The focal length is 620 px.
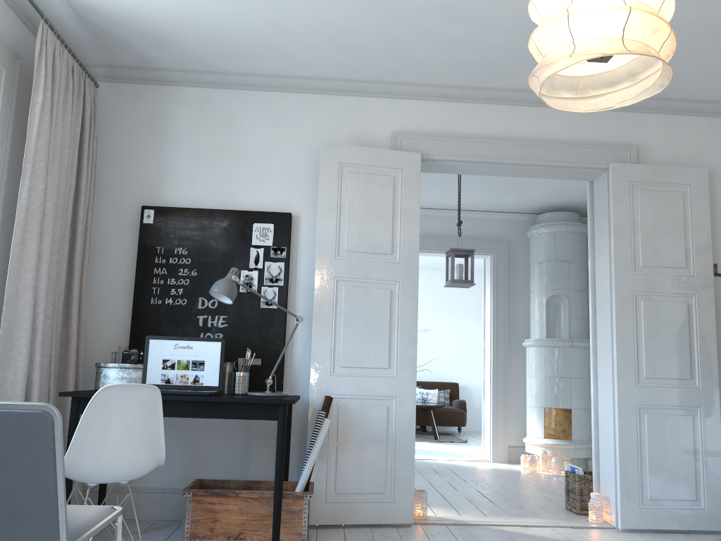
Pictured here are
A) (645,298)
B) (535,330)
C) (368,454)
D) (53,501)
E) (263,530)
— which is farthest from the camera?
(535,330)

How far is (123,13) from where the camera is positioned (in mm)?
3442

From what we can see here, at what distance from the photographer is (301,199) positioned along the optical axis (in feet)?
13.4

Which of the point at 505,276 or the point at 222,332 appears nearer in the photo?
the point at 222,332

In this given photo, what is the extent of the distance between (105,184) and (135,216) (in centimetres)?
29

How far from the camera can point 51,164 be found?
330cm

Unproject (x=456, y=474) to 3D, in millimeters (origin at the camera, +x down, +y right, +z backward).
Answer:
(1813, 906, -5884)

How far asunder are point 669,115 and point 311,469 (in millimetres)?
3366

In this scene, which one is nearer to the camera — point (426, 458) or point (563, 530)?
point (563, 530)

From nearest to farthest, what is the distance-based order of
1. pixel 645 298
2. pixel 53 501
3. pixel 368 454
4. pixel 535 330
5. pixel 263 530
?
pixel 53 501 → pixel 263 530 → pixel 368 454 → pixel 645 298 → pixel 535 330

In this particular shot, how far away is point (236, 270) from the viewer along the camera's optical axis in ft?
11.6

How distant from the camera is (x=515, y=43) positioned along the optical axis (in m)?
3.61

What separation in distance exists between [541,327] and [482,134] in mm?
3084

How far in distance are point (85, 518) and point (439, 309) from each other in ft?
31.5

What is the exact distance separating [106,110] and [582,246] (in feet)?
16.1

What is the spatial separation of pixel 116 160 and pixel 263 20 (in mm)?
1372

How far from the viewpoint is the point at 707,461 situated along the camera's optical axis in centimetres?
390

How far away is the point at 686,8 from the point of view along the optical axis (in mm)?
3224

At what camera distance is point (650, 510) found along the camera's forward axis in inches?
151

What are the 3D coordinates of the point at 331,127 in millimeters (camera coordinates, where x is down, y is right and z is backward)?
(-1033, -190, -4167)

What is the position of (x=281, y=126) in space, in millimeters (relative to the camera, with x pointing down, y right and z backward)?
(-1033, -527, -4150)

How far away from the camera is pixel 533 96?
4.20m

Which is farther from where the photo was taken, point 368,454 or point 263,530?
point 368,454
